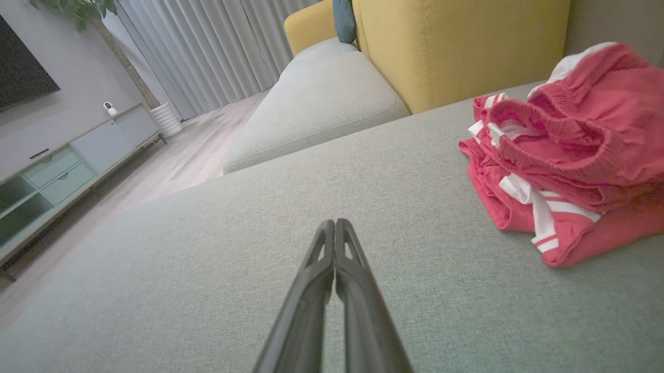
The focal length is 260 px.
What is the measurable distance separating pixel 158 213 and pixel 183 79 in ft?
13.061

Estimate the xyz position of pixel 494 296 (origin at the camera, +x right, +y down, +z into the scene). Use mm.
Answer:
(120, 66, 186)

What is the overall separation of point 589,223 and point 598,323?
0.068m

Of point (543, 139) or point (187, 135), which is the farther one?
point (187, 135)

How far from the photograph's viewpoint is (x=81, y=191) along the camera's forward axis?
1947 mm

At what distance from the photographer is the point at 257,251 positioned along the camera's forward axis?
0.979 feet

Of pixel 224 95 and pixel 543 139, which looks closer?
pixel 543 139

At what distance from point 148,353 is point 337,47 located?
2001 mm

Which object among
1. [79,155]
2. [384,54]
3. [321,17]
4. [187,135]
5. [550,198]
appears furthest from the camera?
[187,135]

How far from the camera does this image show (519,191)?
0.214m

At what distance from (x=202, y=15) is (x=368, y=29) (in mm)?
3067

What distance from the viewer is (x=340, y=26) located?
65.86 inches

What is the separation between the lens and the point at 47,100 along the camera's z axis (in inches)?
83.53

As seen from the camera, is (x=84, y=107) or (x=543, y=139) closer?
(x=543, y=139)

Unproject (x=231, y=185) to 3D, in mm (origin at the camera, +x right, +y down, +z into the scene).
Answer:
(-186, -40, 471)

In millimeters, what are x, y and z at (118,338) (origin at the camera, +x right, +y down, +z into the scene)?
(-243, 148, 279)

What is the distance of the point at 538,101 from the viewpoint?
23.0 centimetres

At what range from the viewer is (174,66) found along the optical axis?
135.66 inches

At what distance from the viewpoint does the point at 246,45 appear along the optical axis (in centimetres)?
331.0

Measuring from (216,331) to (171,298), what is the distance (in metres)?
0.091

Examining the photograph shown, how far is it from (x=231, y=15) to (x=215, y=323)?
13.019 ft

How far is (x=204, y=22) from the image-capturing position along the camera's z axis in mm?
3138

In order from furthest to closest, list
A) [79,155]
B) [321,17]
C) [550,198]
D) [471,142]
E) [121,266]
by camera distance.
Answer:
1. [321,17]
2. [79,155]
3. [121,266]
4. [471,142]
5. [550,198]
